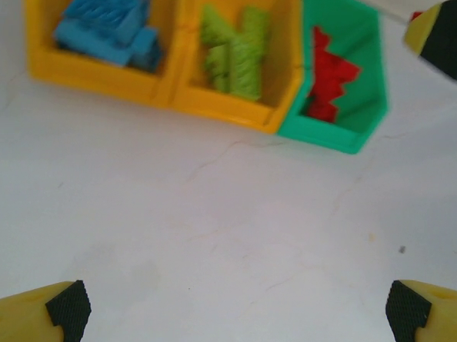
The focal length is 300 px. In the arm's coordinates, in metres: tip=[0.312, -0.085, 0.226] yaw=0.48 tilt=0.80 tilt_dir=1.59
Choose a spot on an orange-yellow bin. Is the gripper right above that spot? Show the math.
Orange-yellow bin: pixel (196, 97)
Where the gripper would land: (142, 273)
Offset right in the picture ≈ 0.036 m
Offset up in the picture ≈ 0.167 m
Picture right, in the arm's axes = (cos(yaw), sin(yaw)) = (cos(0.48), sin(0.48)) = (0.887, 0.462)
Picture up, in the arm's axes = (-sin(yaw), cos(yaw)) = (-0.462, 0.887)
Move = offset right · picture right + offset up · picture up = 0.036 · (0.887, 0.462) + 0.167 · (-0.462, 0.887) = (-0.045, 0.165) m
Goal = tip + move = (0.312, -0.085) + (-0.045, 0.165) = (0.267, 0.080) m
Distance to move = √((-0.045)² + 0.165²) = 0.171 m
Lined up (within 0.02 m)? 0.171 ≥ 0.02, so no
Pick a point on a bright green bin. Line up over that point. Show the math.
Bright green bin: pixel (347, 20)
Where the gripper would land: (142, 273)
Offset right in the picture ≈ 0.227 m
Offset up in the picture ≈ 0.306 m
Picture right, in the arm's axes = (cos(yaw), sin(yaw)) = (cos(0.48), sin(0.48)) = (0.887, 0.462)
Picture up, in the arm's axes = (-sin(yaw), cos(yaw)) = (-0.462, 0.887)
Move = offset right · picture right + offset up · picture up = 0.227 · (0.887, 0.462) + 0.306 · (-0.462, 0.887) = (0.060, 0.376) m
Goal = tip + move = (0.312, -0.085) + (0.060, 0.376) = (0.372, 0.291) m
Distance to move = √(0.060² + 0.376²) = 0.381 m
Lined up before the move (within 0.02 m)? 0.381 ≥ 0.02, so no
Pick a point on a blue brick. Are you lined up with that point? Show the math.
Blue brick: pixel (77, 37)
Where the gripper would land: (142, 273)
Offset right in the picture ≈ -0.075 m
Offset up in the picture ≈ 0.209 m
Picture right, in the arm's axes = (cos(yaw), sin(yaw)) = (cos(0.48), sin(0.48)) = (0.887, 0.462)
Picture up, in the arm's axes = (-sin(yaw), cos(yaw)) = (-0.462, 0.887)
Move = offset right · picture right + offset up · picture up = -0.075 · (0.887, 0.462) + 0.209 · (-0.462, 0.887) = (-0.163, 0.151) m
Goal = tip + move = (0.312, -0.085) + (-0.163, 0.151) = (0.149, 0.066) m
Distance to move = √((-0.163)² + 0.151²) = 0.222 m
Lined up (within 0.02 m)? 0.222 ≥ 0.02, so no
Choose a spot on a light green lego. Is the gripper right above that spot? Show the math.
Light green lego: pixel (217, 31)
Where the gripper would land: (142, 273)
Offset right in the picture ≈ 0.059 m
Offset up in the picture ≈ 0.254 m
Picture right, in the arm's axes = (cos(yaw), sin(yaw)) = (cos(0.48), sin(0.48)) = (0.887, 0.462)
Picture up, in the arm's axes = (-sin(yaw), cos(yaw)) = (-0.462, 0.887)
Move = offset right · picture right + offset up · picture up = 0.059 · (0.887, 0.462) + 0.254 · (-0.462, 0.887) = (-0.065, 0.253) m
Goal = tip + move = (0.312, -0.085) + (-0.065, 0.253) = (0.247, 0.168) m
Distance to move = √((-0.065)² + 0.253²) = 0.261 m
Lined up (within 0.02 m)? 0.261 ≥ 0.02, so no
